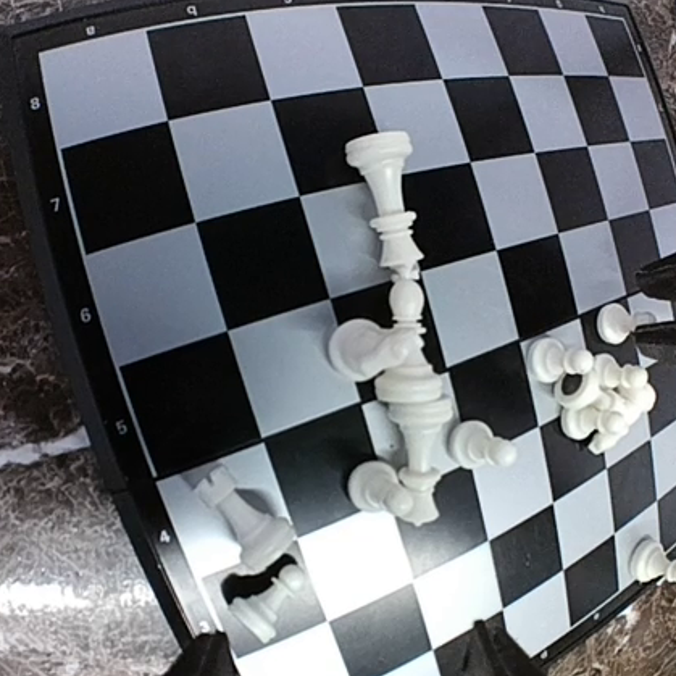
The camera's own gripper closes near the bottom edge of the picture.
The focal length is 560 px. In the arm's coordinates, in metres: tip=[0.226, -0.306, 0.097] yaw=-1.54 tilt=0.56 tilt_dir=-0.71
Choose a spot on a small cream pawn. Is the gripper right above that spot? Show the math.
Small cream pawn: at (475, 449)
Spot straight below the gripper: (274, 564)
Gap right in the picture ≈ 0.068 m
Gap up in the picture ≈ 0.025 m
Picture right, in the arm's axes = (cos(yaw), sin(yaw)) = (cos(-1.54), sin(-1.54)) = (0.031, -1.000)
Picture up, in the arm's axes = (-sin(yaw), cos(yaw)) = (1.000, 0.031)
Move = gap right × picture right + gap up × picture up = 0.068 × (0.031, -1.000) + 0.025 × (1.000, 0.031) = (0.027, -0.067) m
Goal = tip + move = (0.226, -0.306) + (0.027, -0.067) = (0.253, -0.373) m
Distance to move = √(0.027² + (-0.067)²) = 0.072 m
Lined up (within 0.02 m)? 0.072 ≥ 0.02, so no
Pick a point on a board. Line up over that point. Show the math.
Board: at (181, 123)
Spot straight below the gripper: (274, 564)
Gap right in the picture ≈ -0.021 m
Gap up in the picture ≈ 0.122 m
Picture right, in the arm's axes = (cos(yaw), sin(yaw)) = (cos(-1.54), sin(-1.54)) = (0.031, -1.000)
Picture up, in the arm's axes = (-sin(yaw), cos(yaw)) = (1.000, 0.031)
Move = gap right × picture right + gap up × picture up = -0.021 × (0.031, -1.000) + 0.122 × (1.000, 0.031) = (0.121, 0.025) m
Goal = tip + move = (0.226, -0.306) + (0.121, 0.025) = (0.347, -0.281) m
Distance to move = √(0.121² + 0.025²) = 0.124 m
Already lined up (within 0.02 m)? 0.124 ≥ 0.02, so no
